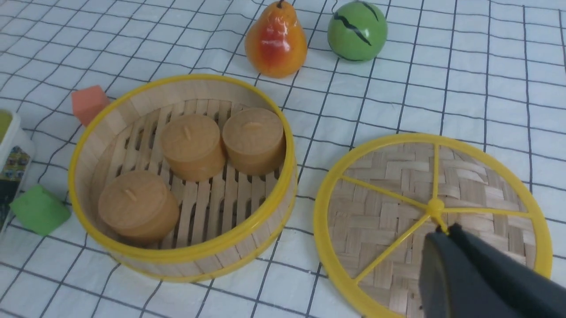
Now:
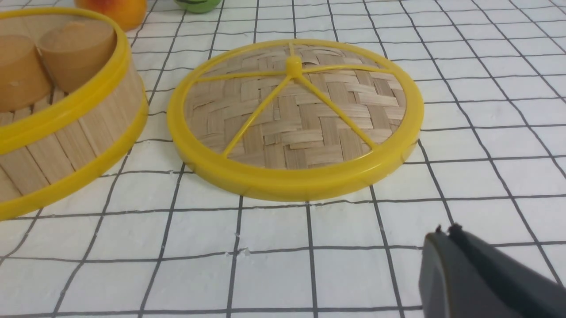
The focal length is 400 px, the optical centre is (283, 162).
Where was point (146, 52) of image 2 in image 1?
[300, 110]
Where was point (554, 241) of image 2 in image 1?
out of view
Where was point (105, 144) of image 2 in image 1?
[264, 239]
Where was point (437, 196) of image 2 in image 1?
out of view
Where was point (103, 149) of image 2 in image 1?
[263, 242]
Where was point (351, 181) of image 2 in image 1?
out of view
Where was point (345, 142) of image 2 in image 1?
hidden
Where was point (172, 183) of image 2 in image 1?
[309, 285]
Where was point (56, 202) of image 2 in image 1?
[224, 276]
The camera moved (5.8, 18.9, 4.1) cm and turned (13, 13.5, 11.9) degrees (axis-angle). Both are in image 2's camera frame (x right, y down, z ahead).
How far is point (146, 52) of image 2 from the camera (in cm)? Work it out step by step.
Match in image 1: (300, 110)
Lens distortion: small
Corrected for the turn = (300, 110) rotated by (-13, -13.5, -11.9) degrees = (203, 208)
Parallax in y = 208 - 52 = 156 px
Pixels from centre = 208 - 162 = 46 px
Depth = (focal length · move down - pixels from centre · move ahead) / parallax = (400 · 18.9 - 46 · 4.1) / 156 = (7560 - 188.6) / 156 = 7371.4 / 156 = 47.3 cm
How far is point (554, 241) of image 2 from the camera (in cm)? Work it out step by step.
Match in image 1: out of view, so can't triangulate
Depth by eye ≈ 25.3 cm
